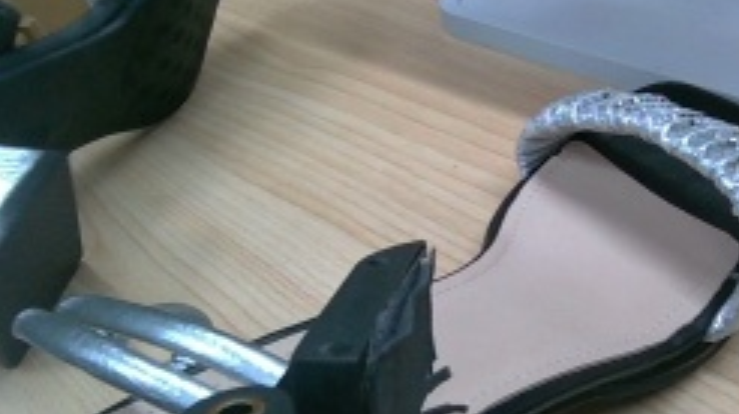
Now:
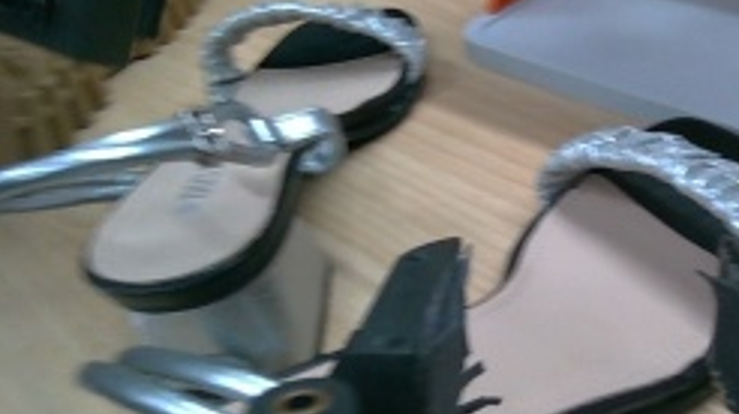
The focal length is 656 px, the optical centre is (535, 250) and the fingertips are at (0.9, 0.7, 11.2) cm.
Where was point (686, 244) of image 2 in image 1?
[672, 209]
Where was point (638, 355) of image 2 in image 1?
[624, 322]
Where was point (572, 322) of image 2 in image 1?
[553, 290]
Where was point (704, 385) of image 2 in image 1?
[694, 354]
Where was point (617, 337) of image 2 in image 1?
[601, 304]
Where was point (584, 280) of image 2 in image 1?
[565, 247]
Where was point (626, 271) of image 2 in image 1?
[610, 237]
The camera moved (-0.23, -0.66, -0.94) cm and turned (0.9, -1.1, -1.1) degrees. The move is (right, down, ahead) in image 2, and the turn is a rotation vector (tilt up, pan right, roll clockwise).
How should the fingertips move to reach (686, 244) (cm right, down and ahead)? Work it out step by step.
Match in image 1: (672, 209)
Lens distortion: small
Without the rotation = (672, 209) rotated by (-0.9, 1.1, 1.1) degrees = (686, 222)
Parallax in y = 222 - 244 = -22 px
Pixels from centre = 222 - 250 = -28 px
Depth = (focal length * move down - pixels from centre * move ahead) / parallax = (656 * (-0.66) - (-28) * (-0.94)) / (-22) = (-432.96 - 26.32) / (-22) = -459.28 / (-22) = 20.9 cm
Right of the camera = (x - centre x) * depth / focal length = (686 - 535) * 20.9 / 656 = 4.8 cm
Down from the camera = (y - centre y) * depth / focal length = (244 - 250) * 20.9 / 656 = -0.2 cm
Offset = (right, down, depth) - fingertips = (4.8, -0.2, 20.9) - (0.9, 0.7, 11.2) = (3.9, -0.9, 9.7) cm
Between the fingers? no
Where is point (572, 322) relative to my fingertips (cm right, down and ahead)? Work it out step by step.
Match in image 1: (553, 290)
Lens distortion: small
Without the rotation = (553, 290) rotated by (-0.9, 1.1, 1.1) degrees = (565, 301)
Parallax in y = 301 - 322 = -21 px
Pixels from centre = 301 - 250 = 51 px
Depth = (focal length * move down - pixels from centre * move ahead) / parallax = (656 * (-0.66) - 51 * (-0.94)) / (-21) = (-432.96 - (-47.94)) / (-21) = -385.02 / (-21) = 18.3 cm
Right of the camera = (x - centre x) * depth / focal length = (572 - 535) * 18.3 / 656 = 1.0 cm
Down from the camera = (y - centre y) * depth / focal length = (322 - 250) * 18.3 / 656 = 2.0 cm
Offset = (right, down, depth) - fingertips = (1.0, 2.0, 18.3) - (0.9, 0.7, 11.2) = (0.1, 1.3, 7.1) cm
Between the fingers? no
